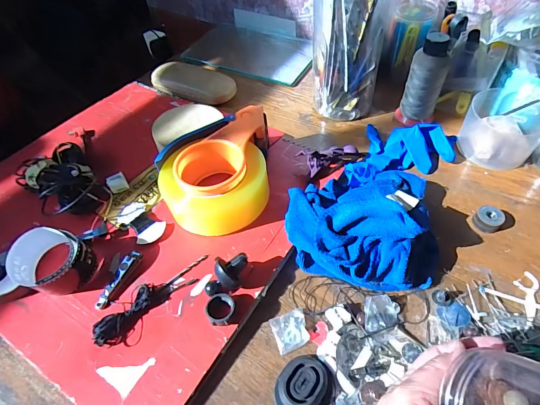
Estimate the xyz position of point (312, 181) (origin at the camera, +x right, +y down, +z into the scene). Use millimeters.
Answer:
(55, -28, 418)

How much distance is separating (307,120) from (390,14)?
0.210m

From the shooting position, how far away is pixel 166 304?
0.328m

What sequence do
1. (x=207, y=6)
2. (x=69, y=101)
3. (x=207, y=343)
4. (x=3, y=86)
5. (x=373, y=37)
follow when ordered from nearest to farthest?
(x=207, y=343)
(x=373, y=37)
(x=207, y=6)
(x=3, y=86)
(x=69, y=101)

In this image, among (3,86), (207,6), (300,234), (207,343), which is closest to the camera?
(207,343)

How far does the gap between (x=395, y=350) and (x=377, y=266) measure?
0.078 metres

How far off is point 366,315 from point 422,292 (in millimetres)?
70

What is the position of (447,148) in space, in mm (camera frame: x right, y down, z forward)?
(241, -74, 431)

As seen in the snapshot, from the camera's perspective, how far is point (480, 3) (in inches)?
18.59

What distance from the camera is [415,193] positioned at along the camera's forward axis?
1.248ft

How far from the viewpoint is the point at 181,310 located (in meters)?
0.323

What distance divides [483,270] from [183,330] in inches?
12.37

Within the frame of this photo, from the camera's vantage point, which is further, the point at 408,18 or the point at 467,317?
the point at 408,18

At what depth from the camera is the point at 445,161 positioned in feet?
1.440

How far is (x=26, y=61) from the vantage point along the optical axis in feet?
3.682

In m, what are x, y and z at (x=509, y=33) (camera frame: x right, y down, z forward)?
(0.285, -0.201, 0.374)

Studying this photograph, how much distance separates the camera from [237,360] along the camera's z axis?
0.985 ft

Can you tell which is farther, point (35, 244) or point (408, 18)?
point (408, 18)

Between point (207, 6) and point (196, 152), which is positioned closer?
point (196, 152)

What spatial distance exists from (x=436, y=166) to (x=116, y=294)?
16.52 inches

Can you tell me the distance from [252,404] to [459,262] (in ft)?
0.842

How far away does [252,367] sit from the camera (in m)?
0.296

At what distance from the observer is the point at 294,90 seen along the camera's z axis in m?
0.578
